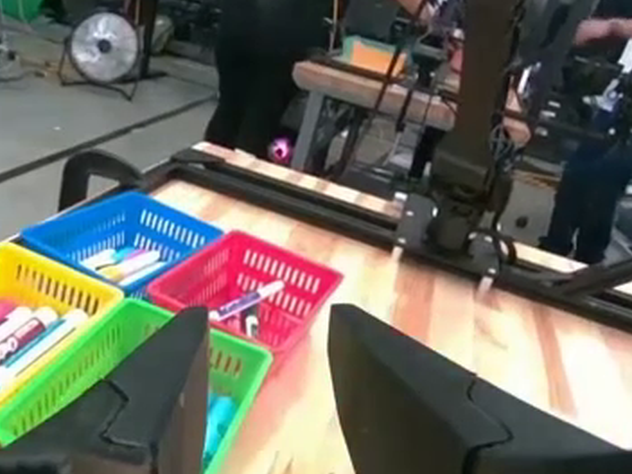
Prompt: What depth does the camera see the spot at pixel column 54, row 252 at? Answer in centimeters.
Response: 43.6 centimeters

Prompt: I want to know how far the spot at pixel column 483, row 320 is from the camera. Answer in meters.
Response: 0.649 meters

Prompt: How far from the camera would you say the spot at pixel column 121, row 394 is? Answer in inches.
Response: 2.6 inches

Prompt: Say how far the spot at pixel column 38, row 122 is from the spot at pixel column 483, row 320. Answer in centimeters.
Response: 340.7 centimeters

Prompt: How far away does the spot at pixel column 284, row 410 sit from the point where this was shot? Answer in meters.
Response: 0.431 meters

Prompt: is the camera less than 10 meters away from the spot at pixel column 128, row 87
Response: Yes

